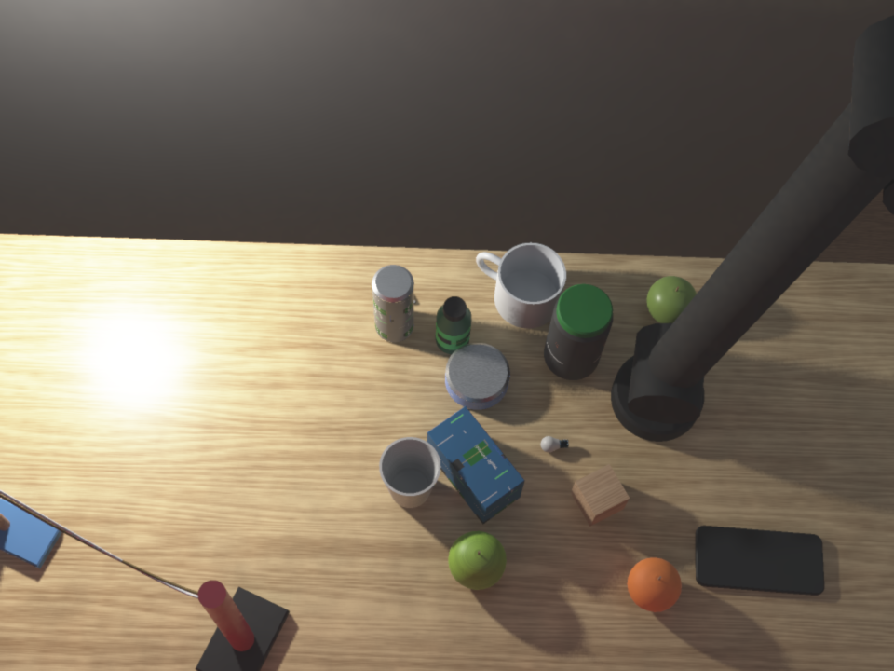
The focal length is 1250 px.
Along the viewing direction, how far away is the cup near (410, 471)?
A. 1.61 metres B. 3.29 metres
A
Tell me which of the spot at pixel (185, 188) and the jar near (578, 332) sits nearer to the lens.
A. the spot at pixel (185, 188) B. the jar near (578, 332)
B
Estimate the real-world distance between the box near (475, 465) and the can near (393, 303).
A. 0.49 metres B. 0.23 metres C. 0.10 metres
B
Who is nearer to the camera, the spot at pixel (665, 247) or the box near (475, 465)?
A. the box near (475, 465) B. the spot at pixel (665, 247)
A
